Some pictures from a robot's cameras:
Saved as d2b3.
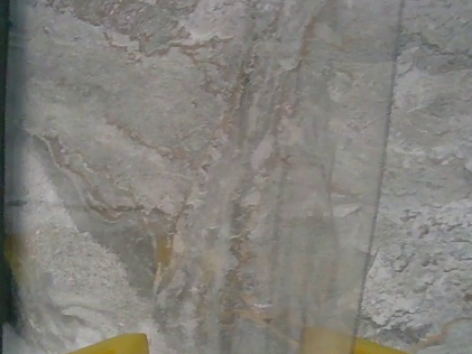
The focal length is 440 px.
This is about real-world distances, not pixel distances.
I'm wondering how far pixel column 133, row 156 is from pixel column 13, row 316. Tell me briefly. Looks like 16 cm.
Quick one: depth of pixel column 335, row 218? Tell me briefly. About 18 cm.
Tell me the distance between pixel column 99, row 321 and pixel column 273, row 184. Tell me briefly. roughly 14 cm
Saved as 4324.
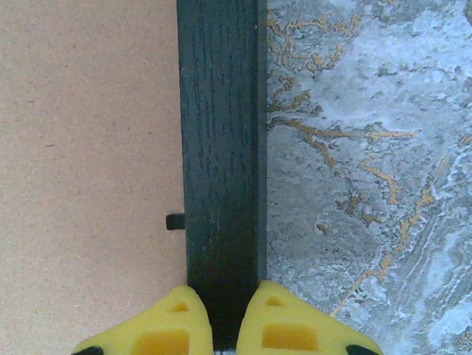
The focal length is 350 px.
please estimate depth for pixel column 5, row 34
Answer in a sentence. It's 11 cm away.
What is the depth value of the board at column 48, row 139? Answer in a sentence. It's about 12 cm away.
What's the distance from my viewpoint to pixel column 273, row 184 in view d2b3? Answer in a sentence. Pixel column 273, row 184 in view d2b3 sits about 20 cm away.
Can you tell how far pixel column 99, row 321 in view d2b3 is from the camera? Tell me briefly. Roughly 26 cm.
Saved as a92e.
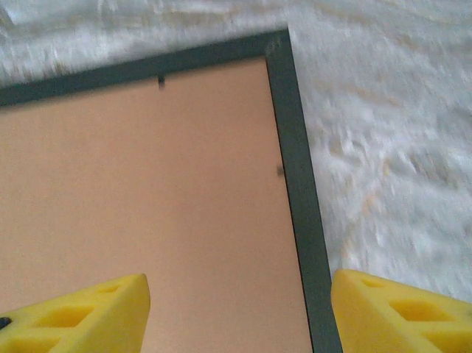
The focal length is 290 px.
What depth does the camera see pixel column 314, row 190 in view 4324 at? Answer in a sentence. The depth is 11 cm.
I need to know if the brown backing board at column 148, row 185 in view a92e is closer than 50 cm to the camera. Yes.
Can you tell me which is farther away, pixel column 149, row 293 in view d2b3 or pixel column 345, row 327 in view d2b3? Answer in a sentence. Pixel column 149, row 293 in view d2b3 is the farther one.
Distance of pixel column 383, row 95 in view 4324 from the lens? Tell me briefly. Somewhere near 10 cm.
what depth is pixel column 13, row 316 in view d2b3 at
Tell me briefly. Roughly 30 cm.
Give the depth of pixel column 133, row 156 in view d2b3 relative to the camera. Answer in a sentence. The camera is 24 cm from pixel column 133, row 156 in view d2b3.
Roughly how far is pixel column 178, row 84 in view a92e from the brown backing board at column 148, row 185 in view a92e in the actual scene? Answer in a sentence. The distance is about 8 cm.
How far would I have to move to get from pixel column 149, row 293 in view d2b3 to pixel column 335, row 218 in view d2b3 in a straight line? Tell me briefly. Just about 11 cm.
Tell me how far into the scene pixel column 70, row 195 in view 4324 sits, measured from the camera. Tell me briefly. 12 cm from the camera.
